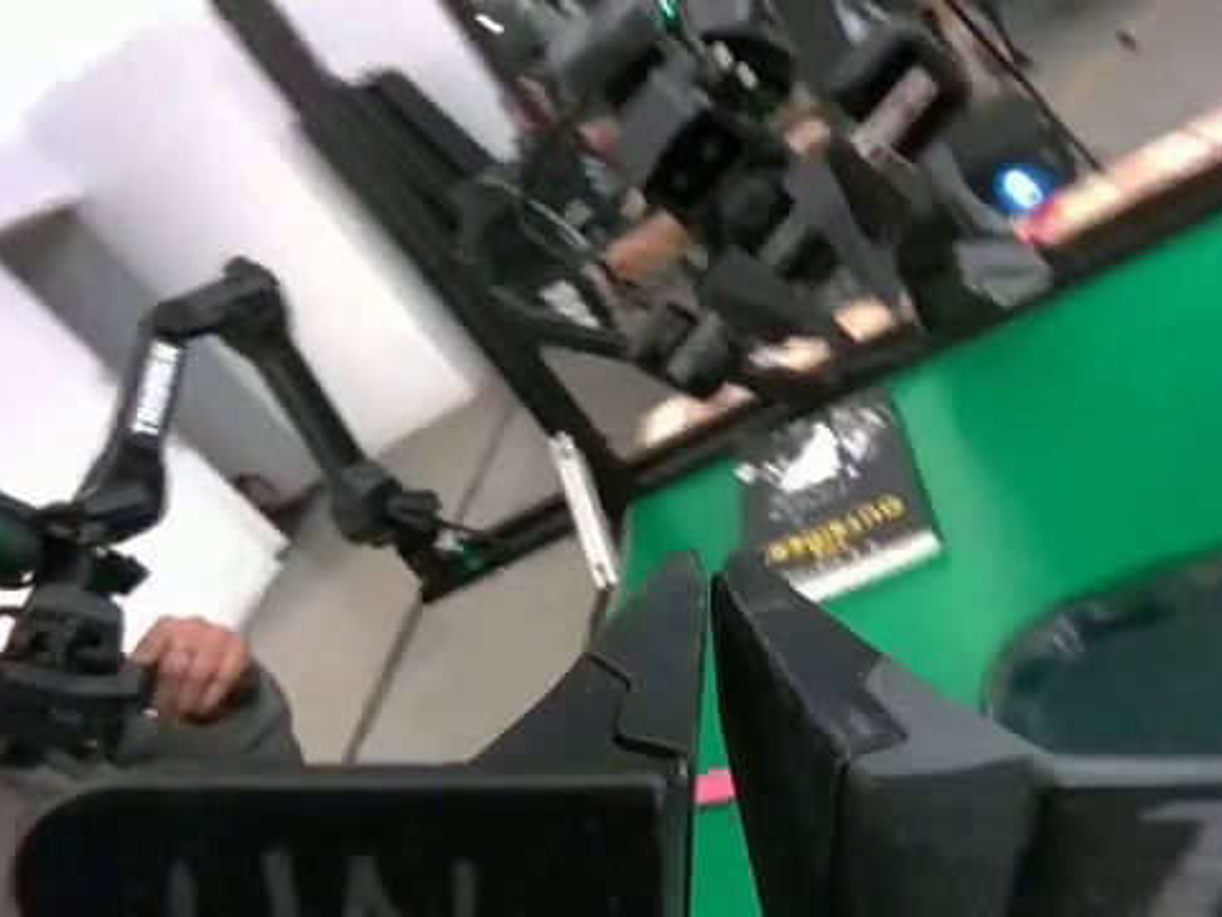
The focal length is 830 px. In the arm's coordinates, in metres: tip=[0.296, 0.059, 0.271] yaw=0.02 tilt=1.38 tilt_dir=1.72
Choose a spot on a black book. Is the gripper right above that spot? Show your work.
Black book: pixel (836, 505)
Spot straight below the gripper: below the picture
Gap right in the picture: about -0.042 m
Gap up in the picture: about 0.325 m
Picture right, in the arm's axes = (cos(yaw), sin(yaw)) = (cos(0.02), sin(0.02)) = (1.000, 0.020)
Picture up, in the arm's axes = (-sin(yaw), cos(yaw)) = (-0.020, 1.000)
Move = gap right * picture right + gap up * picture up = -0.042 * (1.000, 0.020) + 0.325 * (-0.020, 1.000) = (-0.049, 0.324) m
Goal = tip + move = (0.296, 0.059) + (-0.049, 0.324) = (0.247, 0.383) m
Length of the move = sqrt((-0.049)^2 + 0.324^2) = 0.328 m
Lined up (within 0.02 m)? 0.328 >= 0.02, so no
